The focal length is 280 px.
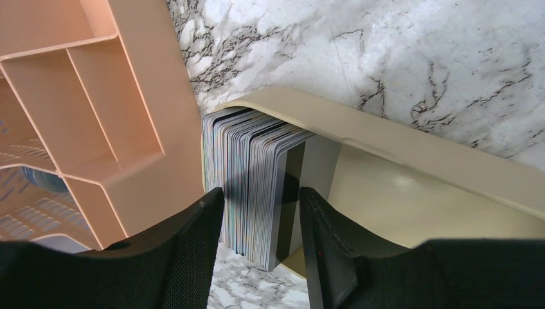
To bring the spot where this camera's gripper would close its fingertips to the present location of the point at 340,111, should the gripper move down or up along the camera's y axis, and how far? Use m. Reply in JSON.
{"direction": "up", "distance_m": 0.042}

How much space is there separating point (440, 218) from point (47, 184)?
0.416 meters

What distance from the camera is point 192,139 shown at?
21.8cm

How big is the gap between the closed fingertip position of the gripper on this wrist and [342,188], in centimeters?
5.6

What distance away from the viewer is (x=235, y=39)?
0.575 feet

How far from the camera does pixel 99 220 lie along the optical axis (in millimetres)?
219

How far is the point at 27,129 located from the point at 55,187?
0.102 meters

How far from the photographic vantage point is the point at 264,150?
124mm

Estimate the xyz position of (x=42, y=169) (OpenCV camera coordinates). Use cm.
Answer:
(-18.8, 0.9, 22.2)

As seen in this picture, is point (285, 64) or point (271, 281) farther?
point (271, 281)

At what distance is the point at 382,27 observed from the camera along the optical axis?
128 mm

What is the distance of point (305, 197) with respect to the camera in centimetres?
12.8

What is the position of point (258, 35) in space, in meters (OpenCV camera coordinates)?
(-0.010, -0.073, 0.165)

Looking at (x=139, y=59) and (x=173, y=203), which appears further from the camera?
(x=173, y=203)

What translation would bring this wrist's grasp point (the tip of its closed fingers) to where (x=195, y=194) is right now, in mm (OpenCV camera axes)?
(-57, 10, 74)

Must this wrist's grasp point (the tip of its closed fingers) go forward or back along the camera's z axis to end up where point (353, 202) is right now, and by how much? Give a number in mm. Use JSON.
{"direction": "forward", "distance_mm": 25}

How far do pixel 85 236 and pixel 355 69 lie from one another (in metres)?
0.288

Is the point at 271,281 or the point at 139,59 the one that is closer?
the point at 139,59

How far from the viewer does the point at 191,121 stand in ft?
0.713

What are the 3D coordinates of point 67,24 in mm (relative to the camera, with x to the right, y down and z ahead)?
(-147, -95, 195)

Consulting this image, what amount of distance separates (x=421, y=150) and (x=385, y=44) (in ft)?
0.177

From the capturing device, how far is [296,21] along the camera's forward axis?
149 mm

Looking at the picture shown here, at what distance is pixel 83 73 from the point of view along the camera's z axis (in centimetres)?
17.7

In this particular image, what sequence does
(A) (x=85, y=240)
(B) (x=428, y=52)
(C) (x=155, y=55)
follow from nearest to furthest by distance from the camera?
(B) (x=428, y=52) < (C) (x=155, y=55) < (A) (x=85, y=240)

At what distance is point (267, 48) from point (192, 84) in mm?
76

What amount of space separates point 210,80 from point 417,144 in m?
0.146

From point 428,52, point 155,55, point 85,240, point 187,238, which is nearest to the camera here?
point 187,238
